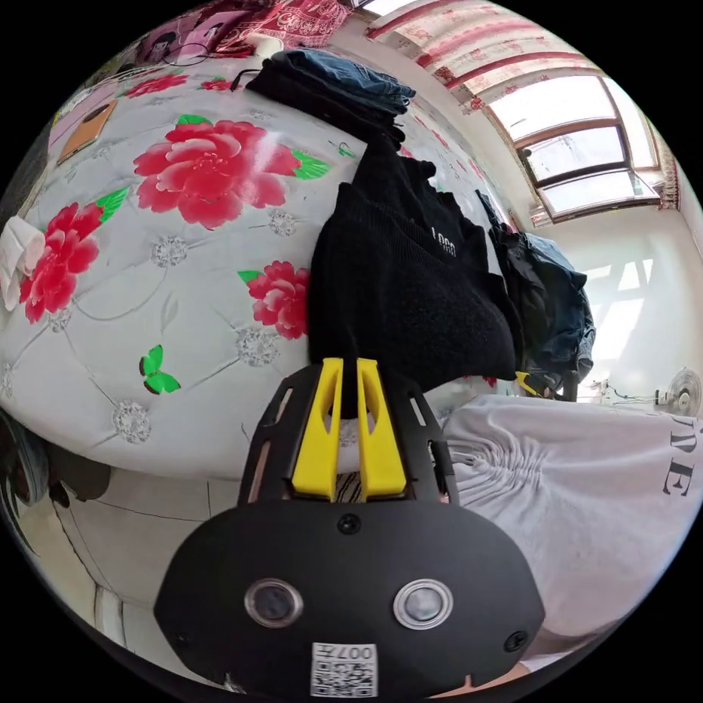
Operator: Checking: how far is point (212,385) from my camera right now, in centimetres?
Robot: about 17.4 cm
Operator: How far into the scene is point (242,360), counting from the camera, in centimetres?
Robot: about 19.4 cm
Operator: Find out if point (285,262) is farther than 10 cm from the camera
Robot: yes
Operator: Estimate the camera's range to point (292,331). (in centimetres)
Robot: about 23.0 cm
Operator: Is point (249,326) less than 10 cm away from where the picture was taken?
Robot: no
